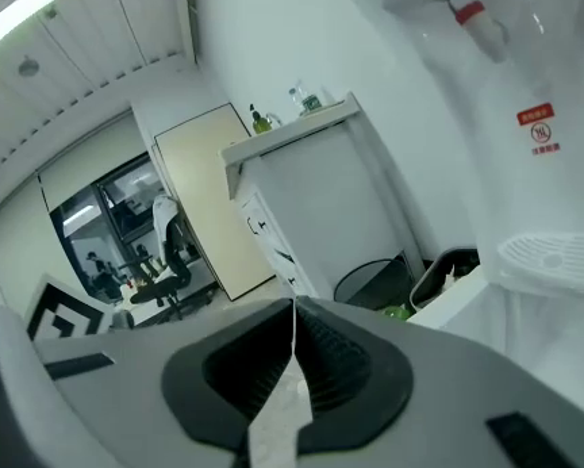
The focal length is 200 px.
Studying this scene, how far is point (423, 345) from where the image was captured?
6.2 cm

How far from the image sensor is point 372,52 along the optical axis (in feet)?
1.404

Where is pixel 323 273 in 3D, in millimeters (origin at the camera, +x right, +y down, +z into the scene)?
(95, 122, 624)

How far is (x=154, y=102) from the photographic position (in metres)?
1.842

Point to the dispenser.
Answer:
(537, 94)

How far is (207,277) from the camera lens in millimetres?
2160

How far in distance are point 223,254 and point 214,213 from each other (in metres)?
0.380

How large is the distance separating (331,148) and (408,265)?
21.57 inches

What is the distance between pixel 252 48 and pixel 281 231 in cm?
120.6

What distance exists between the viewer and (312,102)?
2.179 feet

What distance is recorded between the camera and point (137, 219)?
2.238m

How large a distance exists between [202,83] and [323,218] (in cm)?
251.2

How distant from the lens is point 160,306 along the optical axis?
1758mm

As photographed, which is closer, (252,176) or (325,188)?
(252,176)

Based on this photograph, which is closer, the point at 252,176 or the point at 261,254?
the point at 252,176

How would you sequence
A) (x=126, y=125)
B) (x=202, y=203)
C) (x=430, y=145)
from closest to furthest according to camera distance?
(x=430, y=145) → (x=202, y=203) → (x=126, y=125)

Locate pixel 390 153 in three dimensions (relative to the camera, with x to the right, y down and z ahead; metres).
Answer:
(0.338, -0.266, 0.622)

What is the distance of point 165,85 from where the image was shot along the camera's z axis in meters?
1.866
